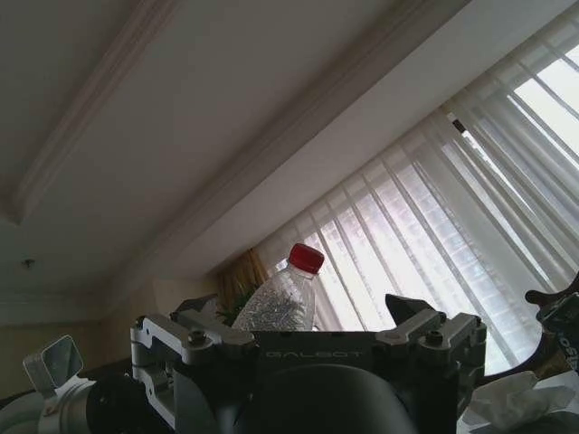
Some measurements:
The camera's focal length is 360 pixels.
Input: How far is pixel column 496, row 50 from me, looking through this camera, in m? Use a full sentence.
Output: The image puts pixel column 496, row 50 at a depth of 2.13 m.
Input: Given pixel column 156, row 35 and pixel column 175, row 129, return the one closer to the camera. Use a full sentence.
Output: Of pixel column 156, row 35 and pixel column 175, row 129, the one in front from the camera's view is pixel column 156, row 35.
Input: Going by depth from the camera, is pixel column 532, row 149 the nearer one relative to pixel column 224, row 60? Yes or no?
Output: no
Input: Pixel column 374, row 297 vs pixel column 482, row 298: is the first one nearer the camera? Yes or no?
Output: no
